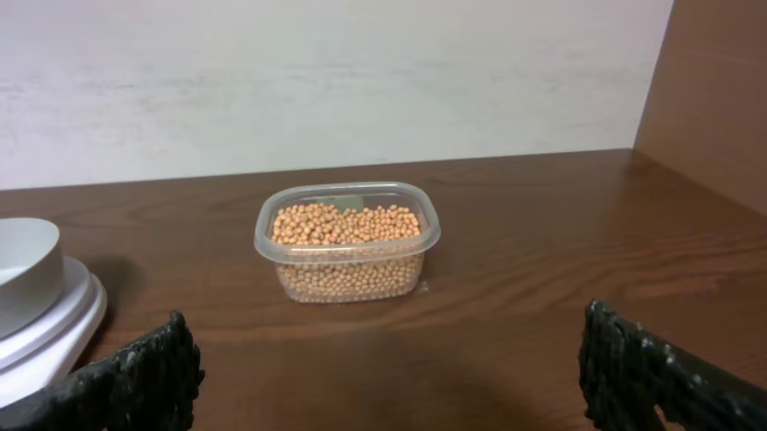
- In this image, is the white scale located at column 41, row 351 less than 10 centimetres from the tips of the fingers? True or false?
- False
- In this image, is the bowl located at column 28, row 291 less than 14 centimetres from the tips of the fingers? True or false?
- False
